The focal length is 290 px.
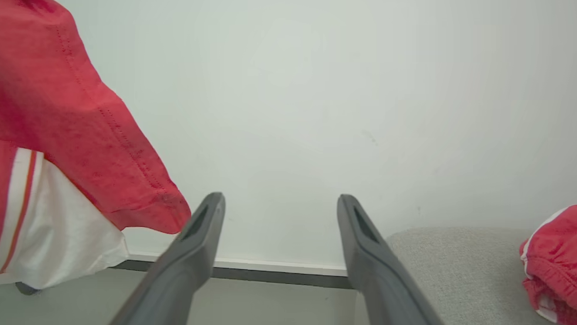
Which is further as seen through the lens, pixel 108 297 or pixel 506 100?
pixel 108 297

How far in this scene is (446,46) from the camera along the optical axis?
599 mm

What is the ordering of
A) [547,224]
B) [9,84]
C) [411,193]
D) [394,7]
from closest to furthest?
1. [9,84]
2. [547,224]
3. [394,7]
4. [411,193]

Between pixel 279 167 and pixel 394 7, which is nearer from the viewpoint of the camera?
pixel 394 7

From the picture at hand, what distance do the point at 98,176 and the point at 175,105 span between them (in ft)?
1.710

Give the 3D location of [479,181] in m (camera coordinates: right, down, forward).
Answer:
(0.455, 0.046, 0.672)

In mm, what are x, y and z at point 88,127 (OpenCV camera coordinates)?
(-146, -25, 204)

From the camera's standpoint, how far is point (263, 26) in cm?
63.0

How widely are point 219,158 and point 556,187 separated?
2.689 feet

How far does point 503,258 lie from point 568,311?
0.112 meters

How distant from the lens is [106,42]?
2.221ft

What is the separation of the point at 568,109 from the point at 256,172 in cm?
71.1

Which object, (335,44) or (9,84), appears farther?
(335,44)

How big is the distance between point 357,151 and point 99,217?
55.5 cm

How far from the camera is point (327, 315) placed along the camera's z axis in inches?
27.97

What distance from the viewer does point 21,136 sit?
20.3 centimetres

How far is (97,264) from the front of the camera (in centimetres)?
25.4

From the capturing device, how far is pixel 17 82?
7.12 inches

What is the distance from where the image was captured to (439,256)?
1.282 feet

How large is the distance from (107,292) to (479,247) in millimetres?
923

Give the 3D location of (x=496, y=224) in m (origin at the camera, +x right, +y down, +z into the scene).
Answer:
(0.522, 0.154, 0.697)

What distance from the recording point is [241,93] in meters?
0.677

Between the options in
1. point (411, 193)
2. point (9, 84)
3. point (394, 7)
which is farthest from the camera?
point (411, 193)
